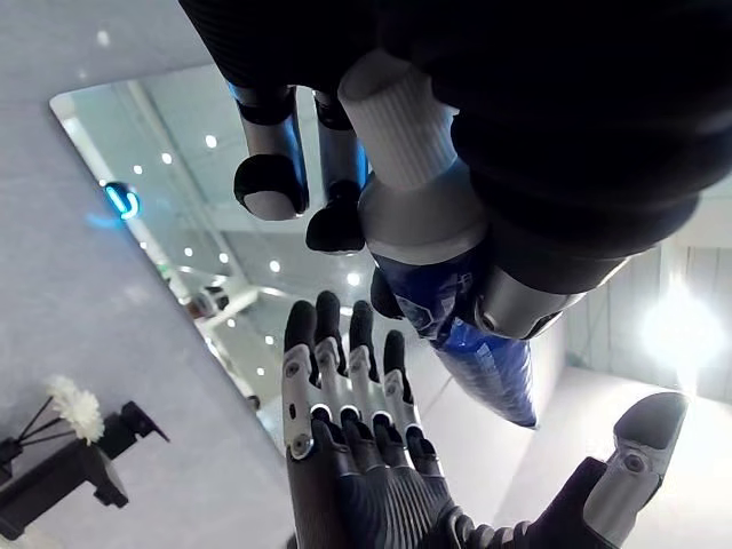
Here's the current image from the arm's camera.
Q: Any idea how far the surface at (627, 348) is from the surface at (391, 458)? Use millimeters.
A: Somewhere around 1927mm.
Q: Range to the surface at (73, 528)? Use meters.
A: I'd estimate 0.444m.
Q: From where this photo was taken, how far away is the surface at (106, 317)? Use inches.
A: 18.1in.
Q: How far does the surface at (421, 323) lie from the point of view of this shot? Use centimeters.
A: Maybe 9.5cm.
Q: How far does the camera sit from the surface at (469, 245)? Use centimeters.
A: The surface at (469, 245) sits about 7.5cm away.
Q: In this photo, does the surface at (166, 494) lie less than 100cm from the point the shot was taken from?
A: yes
